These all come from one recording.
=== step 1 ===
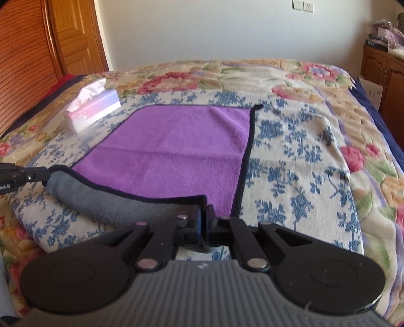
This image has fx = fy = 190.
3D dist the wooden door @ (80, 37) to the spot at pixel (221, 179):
187.7 cm
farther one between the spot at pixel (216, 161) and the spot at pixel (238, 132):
The spot at pixel (238, 132)
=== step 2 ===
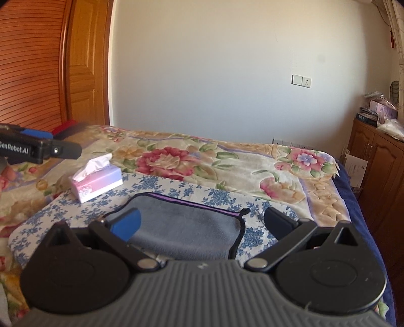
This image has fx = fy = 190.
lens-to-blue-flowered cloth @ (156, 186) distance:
53.3 cm
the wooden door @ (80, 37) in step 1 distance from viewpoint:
112.3 cm
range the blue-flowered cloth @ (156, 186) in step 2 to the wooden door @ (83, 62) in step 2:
157.0 cm
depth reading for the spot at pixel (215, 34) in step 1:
122.5 cm
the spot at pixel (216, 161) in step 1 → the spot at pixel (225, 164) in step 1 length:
1.3 cm
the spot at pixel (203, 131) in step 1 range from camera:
31.1 cm
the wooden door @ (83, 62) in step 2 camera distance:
126.3 cm
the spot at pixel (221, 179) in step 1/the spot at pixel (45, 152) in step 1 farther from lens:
The spot at pixel (45, 152) in step 1
